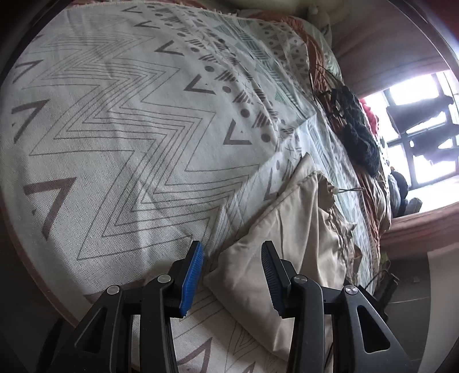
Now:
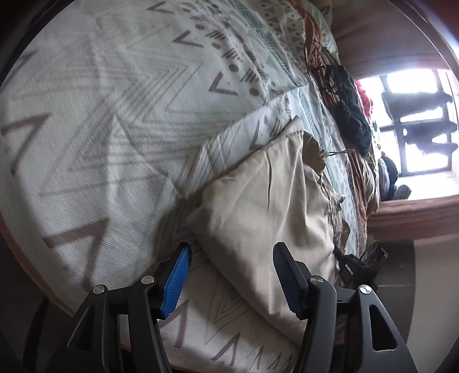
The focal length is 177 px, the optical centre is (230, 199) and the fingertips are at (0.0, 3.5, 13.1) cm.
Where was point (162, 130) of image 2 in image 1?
[184, 192]
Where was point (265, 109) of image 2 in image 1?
[277, 154]
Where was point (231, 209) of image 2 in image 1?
[242, 273]
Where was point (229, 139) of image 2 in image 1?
[245, 195]
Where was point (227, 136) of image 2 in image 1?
[243, 193]
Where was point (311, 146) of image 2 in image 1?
[321, 183]
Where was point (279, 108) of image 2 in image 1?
[290, 149]
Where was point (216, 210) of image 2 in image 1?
[228, 275]
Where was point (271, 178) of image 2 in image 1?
[283, 235]
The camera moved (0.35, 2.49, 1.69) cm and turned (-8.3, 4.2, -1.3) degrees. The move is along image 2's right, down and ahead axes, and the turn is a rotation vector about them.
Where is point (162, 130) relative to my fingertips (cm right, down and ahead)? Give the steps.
In image 1: (184, 192)
Lens distortion: too large to triangulate
Depth by eye ≈ 11.6 cm
Right of the camera ≈ -5.0 cm
Down from the camera ≈ -5.0 cm
From the fingertips = (right, down, depth) - fingertips = (-5.0, -5.0, 11.6) - (0.0, 3.5, 13.1) = (-5.0, -8.5, -1.5) cm
Between the fingers? no
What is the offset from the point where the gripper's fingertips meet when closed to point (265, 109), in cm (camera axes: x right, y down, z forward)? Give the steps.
In image 1: (277, 154)
Lens distortion: too large to triangulate
Depth by eye ≈ 21.2 cm
Right of the camera ≈ 4.7 cm
Down from the camera ≈ -12.1 cm
From the fingertips = (right, down, depth) - fingertips = (4.7, -12.1, 21.2) - (0.0, 3.5, 13.1) = (4.7, -15.6, 8.1) cm
Between the fingers? no
